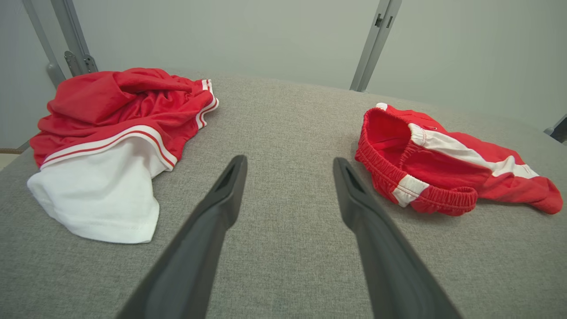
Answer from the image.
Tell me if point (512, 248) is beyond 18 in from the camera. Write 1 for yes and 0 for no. 0
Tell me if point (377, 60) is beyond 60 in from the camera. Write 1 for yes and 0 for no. 0
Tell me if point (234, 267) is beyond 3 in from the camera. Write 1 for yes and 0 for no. 1
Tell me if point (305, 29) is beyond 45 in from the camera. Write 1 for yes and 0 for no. 0
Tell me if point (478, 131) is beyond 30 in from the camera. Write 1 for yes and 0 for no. 0
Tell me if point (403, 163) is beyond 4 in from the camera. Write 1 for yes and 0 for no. 1
